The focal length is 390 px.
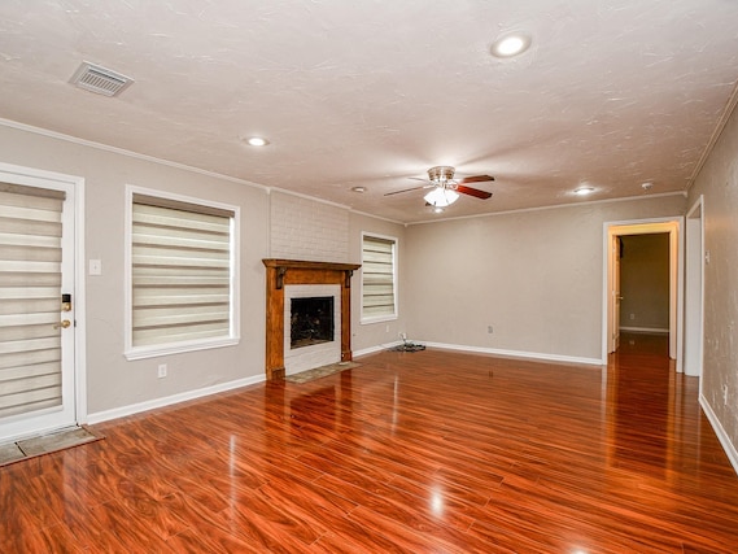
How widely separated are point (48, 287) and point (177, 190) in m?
1.46

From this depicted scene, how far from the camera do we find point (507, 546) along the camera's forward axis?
1853 mm

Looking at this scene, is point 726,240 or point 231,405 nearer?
point 726,240

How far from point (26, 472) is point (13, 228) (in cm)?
181

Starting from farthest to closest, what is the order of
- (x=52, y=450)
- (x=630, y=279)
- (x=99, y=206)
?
(x=630, y=279), (x=99, y=206), (x=52, y=450)

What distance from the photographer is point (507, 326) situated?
22.1ft

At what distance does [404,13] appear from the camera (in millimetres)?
1767

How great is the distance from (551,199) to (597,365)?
2552 mm

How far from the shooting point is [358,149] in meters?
3.55

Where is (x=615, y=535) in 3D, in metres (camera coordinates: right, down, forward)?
(1.22, 1.28, 1.94)

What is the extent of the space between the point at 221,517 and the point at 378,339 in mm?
5145

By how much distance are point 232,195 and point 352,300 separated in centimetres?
276

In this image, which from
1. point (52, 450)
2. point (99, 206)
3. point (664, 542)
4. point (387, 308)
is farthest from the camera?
point (387, 308)

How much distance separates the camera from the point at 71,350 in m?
3.29

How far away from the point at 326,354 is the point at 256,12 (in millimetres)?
4684

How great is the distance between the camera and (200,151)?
11.8ft

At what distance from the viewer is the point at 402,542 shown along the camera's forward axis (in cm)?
188

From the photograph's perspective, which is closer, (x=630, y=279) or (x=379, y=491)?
(x=379, y=491)

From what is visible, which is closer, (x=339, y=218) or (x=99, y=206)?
(x=99, y=206)

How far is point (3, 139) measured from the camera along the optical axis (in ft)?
9.61

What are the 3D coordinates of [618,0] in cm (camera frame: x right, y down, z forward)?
(107, -119, 169)

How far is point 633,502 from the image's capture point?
7.30 feet

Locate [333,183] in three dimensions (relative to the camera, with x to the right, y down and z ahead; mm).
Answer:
(-436, -1157, 4806)
